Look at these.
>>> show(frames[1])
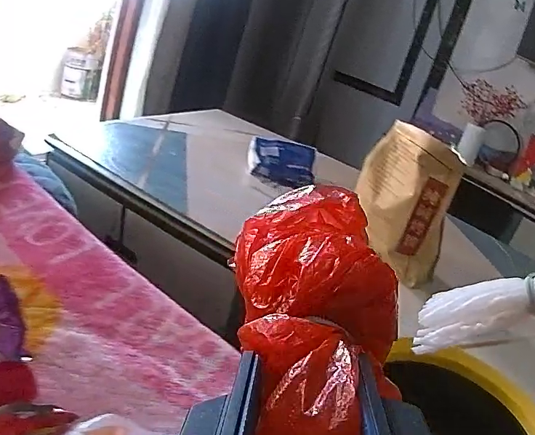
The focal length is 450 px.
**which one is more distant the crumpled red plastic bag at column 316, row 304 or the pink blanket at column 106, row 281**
pink blanket

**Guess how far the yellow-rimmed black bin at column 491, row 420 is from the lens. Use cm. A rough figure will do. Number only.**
43

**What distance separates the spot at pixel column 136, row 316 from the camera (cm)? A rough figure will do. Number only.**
32

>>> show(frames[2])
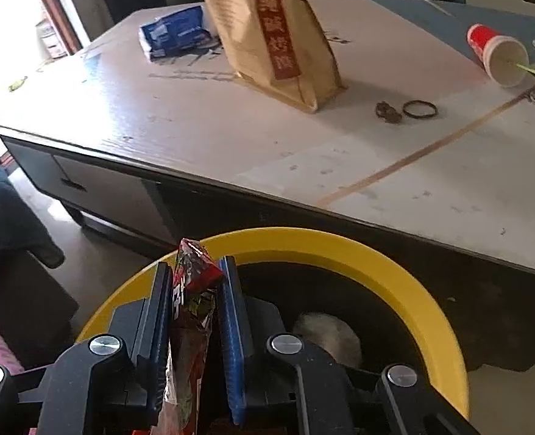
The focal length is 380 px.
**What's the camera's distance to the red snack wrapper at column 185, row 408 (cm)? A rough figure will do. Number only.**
9

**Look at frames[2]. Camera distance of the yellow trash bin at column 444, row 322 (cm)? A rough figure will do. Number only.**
22

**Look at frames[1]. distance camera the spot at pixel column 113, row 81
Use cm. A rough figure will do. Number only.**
191

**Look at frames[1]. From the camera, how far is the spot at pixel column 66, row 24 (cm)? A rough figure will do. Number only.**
236

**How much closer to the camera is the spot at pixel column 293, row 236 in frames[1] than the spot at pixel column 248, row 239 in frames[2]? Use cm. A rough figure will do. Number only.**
15

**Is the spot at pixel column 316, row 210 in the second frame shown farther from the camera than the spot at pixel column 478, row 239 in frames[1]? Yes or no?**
no

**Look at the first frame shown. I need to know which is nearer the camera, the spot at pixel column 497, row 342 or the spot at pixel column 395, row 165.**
spot at pixel column 497, row 342

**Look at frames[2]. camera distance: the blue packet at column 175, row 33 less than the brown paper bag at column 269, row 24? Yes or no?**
no

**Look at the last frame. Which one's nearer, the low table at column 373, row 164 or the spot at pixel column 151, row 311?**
spot at pixel column 151, row 311

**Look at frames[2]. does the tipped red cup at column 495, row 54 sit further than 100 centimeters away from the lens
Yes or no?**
no

